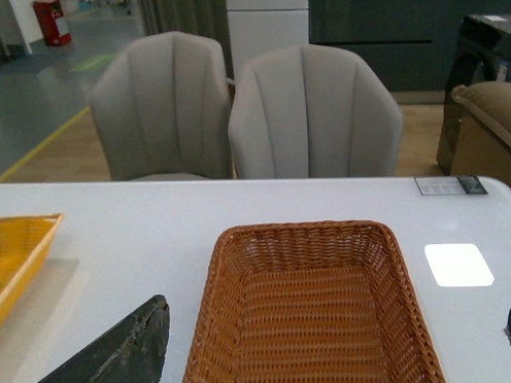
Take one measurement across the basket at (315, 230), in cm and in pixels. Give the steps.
True size: about 23.8 cm
Opposite edges: (193, 340), (431, 340)
Size in the image = 431 - 193 = 238 px
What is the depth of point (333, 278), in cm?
57.2
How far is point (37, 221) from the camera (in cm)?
61.8
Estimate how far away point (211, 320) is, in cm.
44.7
